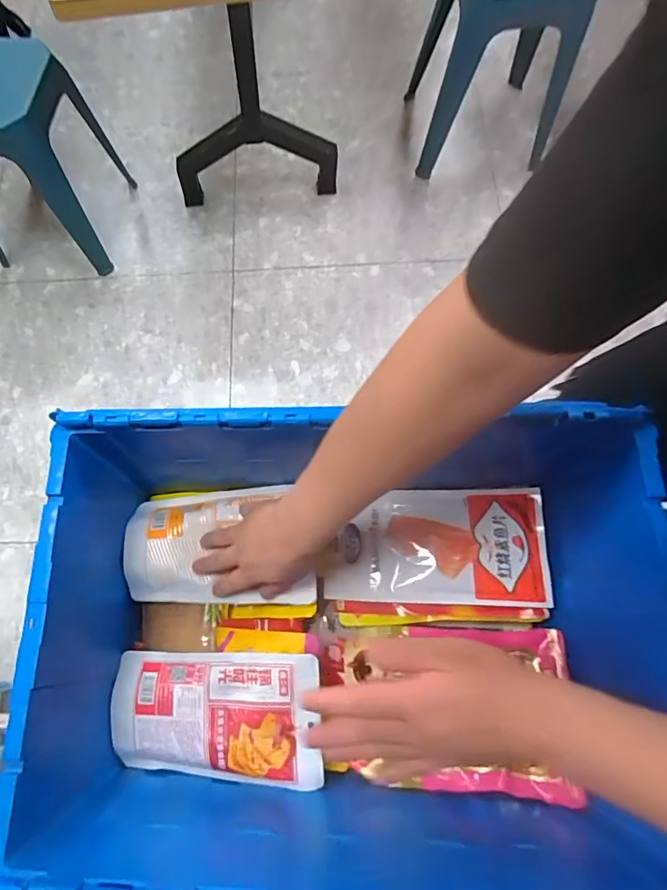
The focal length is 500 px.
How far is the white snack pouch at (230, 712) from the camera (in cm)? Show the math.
Endpoints: (110, 714), (318, 719)
Actual span: about 24.1 cm
Span in pixels = sqrt((318 - 110)^2 + (719 - 714)^2) = 208 px
Distance = focal length * actual span / span in pixels = 500 * 24.1 / 208 = 57.9 cm
